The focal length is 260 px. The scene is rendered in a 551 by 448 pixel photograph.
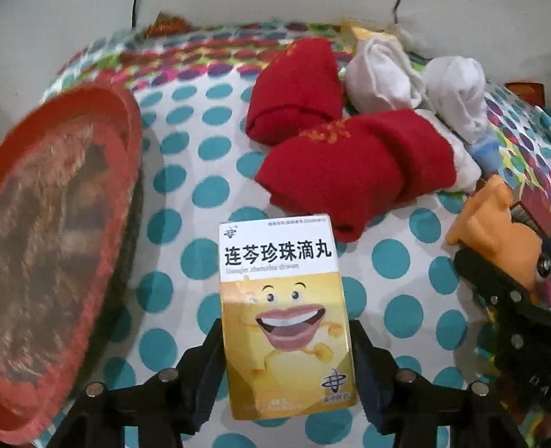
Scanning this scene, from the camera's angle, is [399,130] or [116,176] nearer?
[399,130]

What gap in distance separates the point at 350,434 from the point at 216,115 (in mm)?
228

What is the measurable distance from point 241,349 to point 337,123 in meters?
0.106

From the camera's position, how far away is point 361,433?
3.77 inches

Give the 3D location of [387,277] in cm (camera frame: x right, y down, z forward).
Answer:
(6.2, 2.9, 13.2)

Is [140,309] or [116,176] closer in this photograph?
[140,309]

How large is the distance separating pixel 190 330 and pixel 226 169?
10.1 cm

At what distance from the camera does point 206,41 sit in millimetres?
257

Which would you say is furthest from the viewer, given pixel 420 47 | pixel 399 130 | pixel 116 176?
pixel 420 47

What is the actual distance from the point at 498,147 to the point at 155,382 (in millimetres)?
253

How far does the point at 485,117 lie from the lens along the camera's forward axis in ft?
0.424

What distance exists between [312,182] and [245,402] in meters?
0.096

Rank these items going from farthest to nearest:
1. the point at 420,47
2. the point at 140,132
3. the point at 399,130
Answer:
the point at 420,47
the point at 140,132
the point at 399,130

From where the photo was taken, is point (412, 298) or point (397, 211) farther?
point (397, 211)

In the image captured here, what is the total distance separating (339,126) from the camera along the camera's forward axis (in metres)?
0.111

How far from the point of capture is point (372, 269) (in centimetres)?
13.5

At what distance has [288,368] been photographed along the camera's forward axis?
0.089m

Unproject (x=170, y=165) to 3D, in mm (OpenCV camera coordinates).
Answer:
(-73, -42, 170)

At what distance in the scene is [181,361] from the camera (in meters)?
0.079

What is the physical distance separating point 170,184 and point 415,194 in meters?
0.149

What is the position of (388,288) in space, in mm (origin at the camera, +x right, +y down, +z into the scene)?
(62, 34, 130)

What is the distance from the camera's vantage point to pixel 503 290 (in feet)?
0.298

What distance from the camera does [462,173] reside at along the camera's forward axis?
0.447 feet
